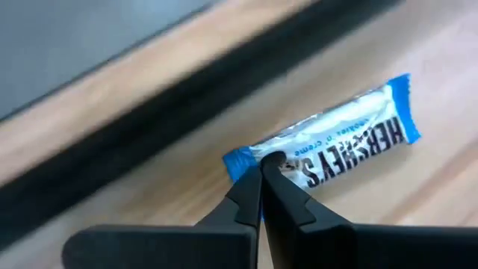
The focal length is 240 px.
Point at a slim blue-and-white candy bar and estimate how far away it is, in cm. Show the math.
Position in the image: (342, 135)
Opposite edges: (315, 115), (341, 173)
Size in the image = √((341 - 315)² + (173 - 115)²) = 64 px
Real size ≈ 2.7 cm
Depth = focal length · real size / size in the image = 240 · 2.7 / 64 = 10.1 cm
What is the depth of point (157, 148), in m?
0.092
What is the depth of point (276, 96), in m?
0.100
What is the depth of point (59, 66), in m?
0.086
